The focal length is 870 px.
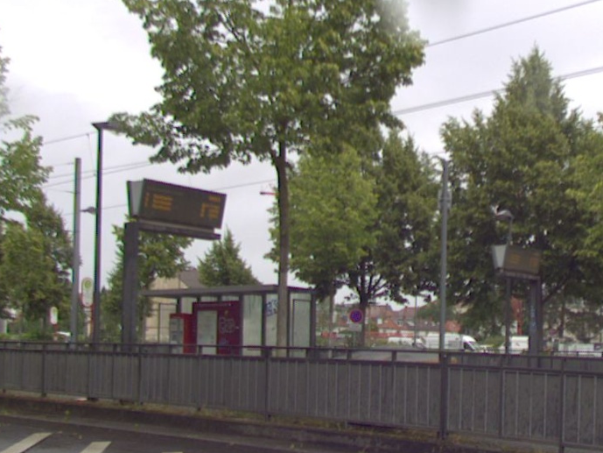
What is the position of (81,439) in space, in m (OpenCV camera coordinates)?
(-3.11, 2.96, 12.56)

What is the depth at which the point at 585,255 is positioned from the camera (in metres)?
31.0

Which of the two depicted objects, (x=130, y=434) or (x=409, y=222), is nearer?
(x=130, y=434)

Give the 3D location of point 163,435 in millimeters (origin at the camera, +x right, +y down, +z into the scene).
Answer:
(-1860, 2740, 11824)

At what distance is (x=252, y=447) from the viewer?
10346 millimetres

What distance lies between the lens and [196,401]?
12164 mm

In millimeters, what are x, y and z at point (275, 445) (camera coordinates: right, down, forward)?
(-312, 2582, 10502)

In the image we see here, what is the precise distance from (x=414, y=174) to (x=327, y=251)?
640 inches

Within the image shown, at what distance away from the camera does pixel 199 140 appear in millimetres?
12390

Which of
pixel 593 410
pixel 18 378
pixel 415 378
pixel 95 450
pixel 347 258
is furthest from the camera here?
pixel 347 258

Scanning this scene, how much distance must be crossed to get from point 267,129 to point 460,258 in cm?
2457

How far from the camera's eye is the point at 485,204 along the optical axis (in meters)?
33.3

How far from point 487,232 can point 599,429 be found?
26.9 metres

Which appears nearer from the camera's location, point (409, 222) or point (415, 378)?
point (415, 378)

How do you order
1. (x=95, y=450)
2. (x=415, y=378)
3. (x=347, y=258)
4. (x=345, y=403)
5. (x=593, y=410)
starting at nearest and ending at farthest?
(x=593, y=410) → (x=415, y=378) → (x=345, y=403) → (x=95, y=450) → (x=347, y=258)

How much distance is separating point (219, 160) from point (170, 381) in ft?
10.4

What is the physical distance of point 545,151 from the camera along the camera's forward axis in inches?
1307

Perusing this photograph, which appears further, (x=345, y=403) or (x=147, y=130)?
(x=147, y=130)

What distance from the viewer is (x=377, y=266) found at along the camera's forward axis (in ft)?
131

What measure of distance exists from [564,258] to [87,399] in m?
25.2

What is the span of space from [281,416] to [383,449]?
188cm

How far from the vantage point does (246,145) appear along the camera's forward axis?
1333cm

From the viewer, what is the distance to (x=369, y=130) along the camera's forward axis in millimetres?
11426
